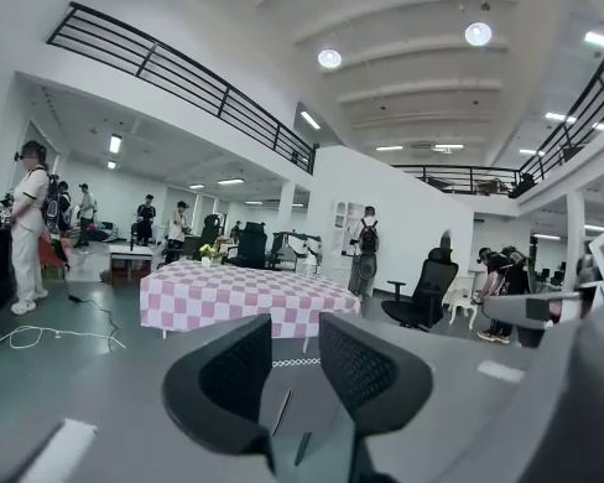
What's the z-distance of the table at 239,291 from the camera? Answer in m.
0.907 m

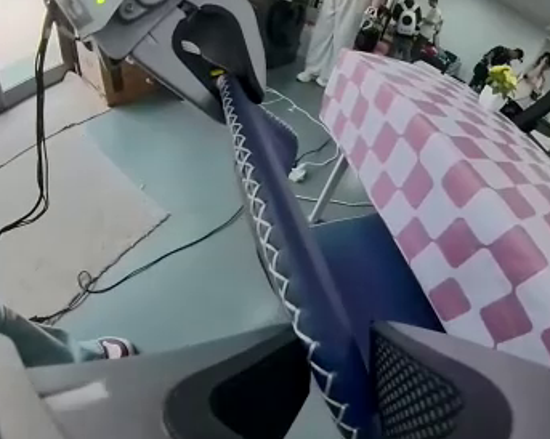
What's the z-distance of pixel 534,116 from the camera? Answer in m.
0.834 m

